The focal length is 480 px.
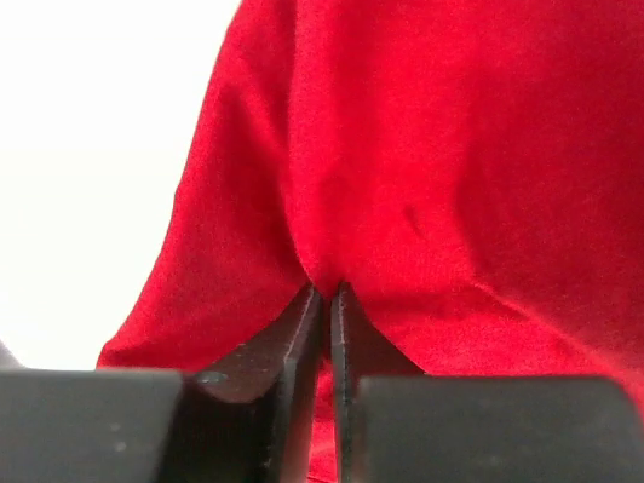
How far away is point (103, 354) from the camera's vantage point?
147mm

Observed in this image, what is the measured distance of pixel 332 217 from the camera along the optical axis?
0.127 m

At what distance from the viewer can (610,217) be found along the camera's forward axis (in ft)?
0.379

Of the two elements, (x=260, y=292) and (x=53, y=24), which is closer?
(x=53, y=24)

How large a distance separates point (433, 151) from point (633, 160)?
4.8 centimetres

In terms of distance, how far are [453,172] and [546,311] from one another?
4.8cm

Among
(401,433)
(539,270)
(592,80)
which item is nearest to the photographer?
(401,433)

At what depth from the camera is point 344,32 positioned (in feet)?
0.352

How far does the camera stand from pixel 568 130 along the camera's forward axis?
4.34 inches

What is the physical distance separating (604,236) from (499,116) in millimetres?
42

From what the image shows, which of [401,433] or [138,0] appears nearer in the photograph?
[401,433]

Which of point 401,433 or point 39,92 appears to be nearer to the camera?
point 401,433

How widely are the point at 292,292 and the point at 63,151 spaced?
7.1 centimetres

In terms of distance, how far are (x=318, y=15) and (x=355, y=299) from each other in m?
0.069

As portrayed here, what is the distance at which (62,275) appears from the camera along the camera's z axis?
0.450 feet

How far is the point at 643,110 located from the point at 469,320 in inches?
2.70

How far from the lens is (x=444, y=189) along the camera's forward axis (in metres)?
0.123

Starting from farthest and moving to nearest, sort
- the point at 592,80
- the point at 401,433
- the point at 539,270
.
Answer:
the point at 539,270
the point at 592,80
the point at 401,433

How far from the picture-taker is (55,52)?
114mm

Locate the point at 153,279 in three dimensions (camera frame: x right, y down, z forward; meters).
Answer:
(-0.048, 0.011, 0.138)

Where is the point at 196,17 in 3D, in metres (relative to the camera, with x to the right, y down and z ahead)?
(-0.030, -0.053, 0.114)

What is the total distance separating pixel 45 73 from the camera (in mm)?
116

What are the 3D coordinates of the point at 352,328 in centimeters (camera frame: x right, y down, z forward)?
(0.7, 1.9, 10.2)
